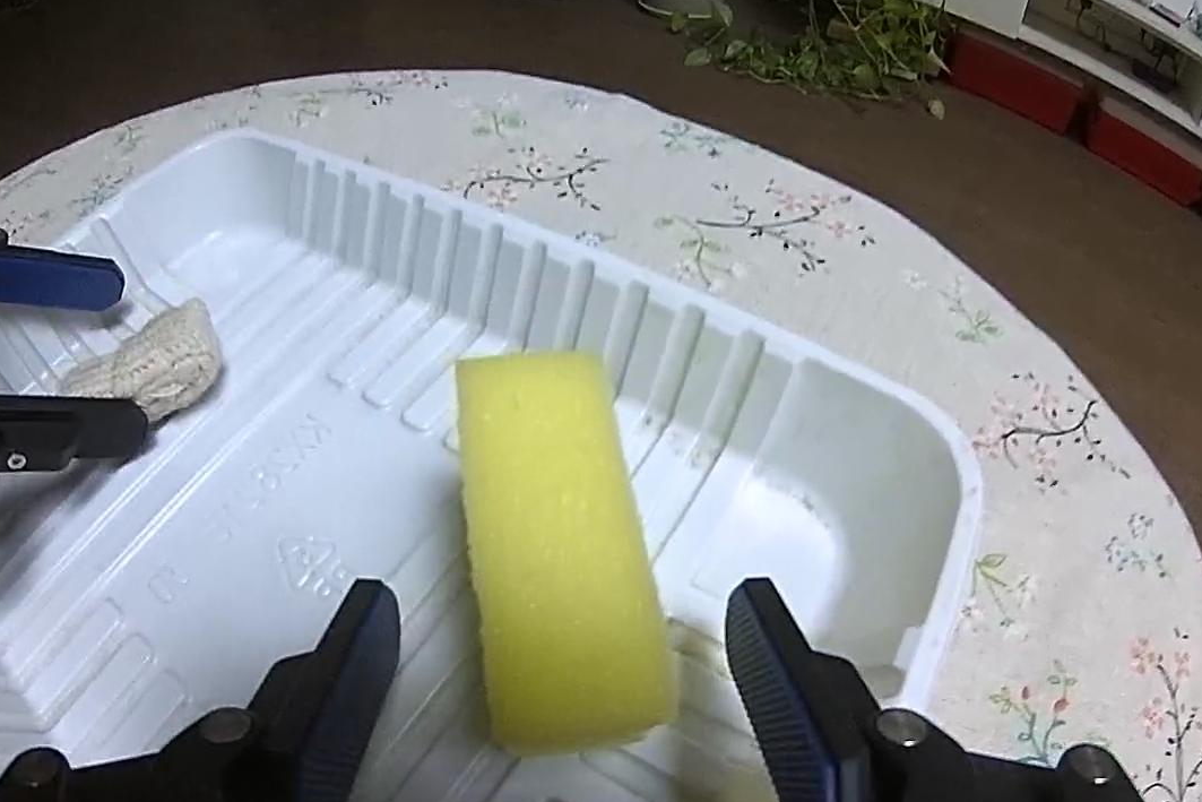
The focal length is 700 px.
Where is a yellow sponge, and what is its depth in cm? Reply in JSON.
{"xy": [579, 670], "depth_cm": 8.3}
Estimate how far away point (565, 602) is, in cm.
8.6
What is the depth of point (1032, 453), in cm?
17.3
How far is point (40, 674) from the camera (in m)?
0.132
